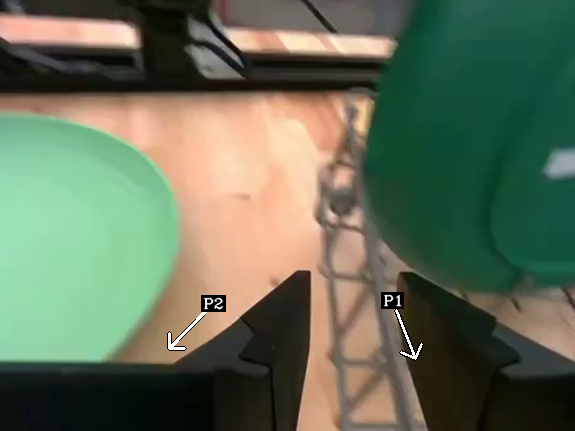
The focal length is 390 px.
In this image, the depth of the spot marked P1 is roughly 8.8 centimeters.
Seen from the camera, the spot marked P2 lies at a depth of 24.3 centimeters.
